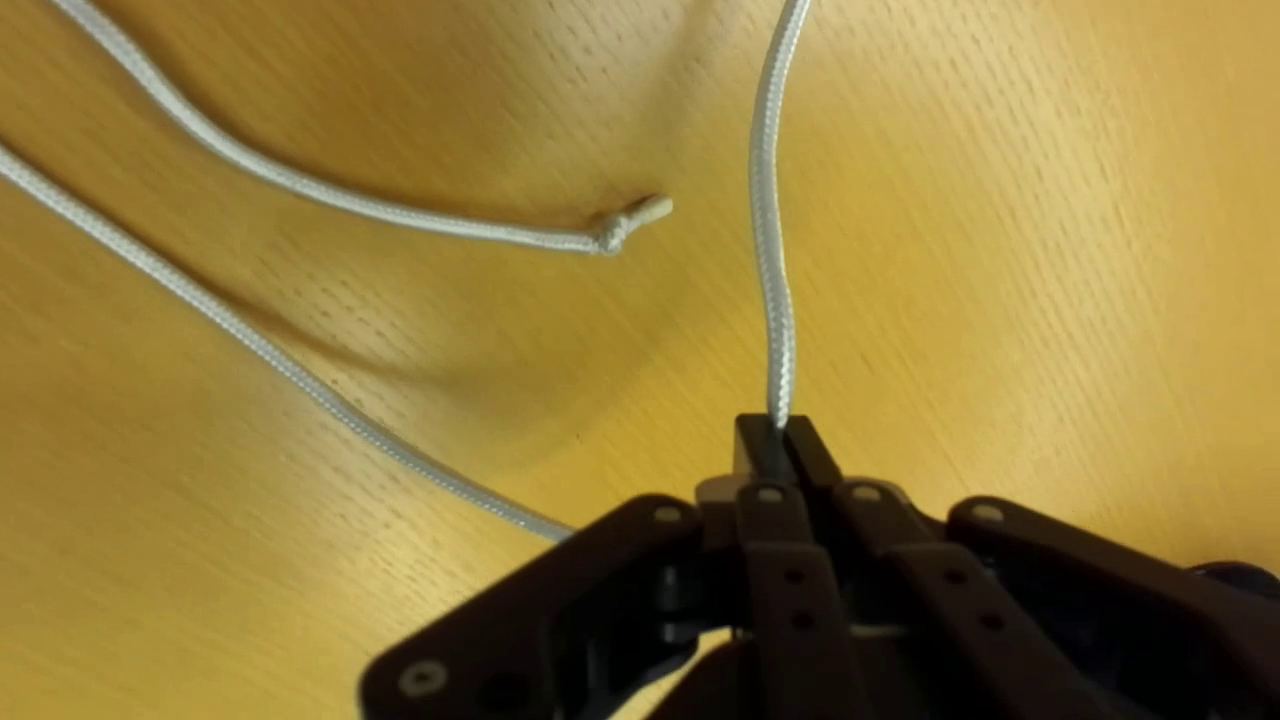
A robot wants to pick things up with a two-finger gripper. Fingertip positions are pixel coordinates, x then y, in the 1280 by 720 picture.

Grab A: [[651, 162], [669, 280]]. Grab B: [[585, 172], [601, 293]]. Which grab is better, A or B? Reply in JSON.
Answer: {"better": "B", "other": "slips"}

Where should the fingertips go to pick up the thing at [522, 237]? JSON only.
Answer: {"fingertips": [[559, 143], [611, 321]]}

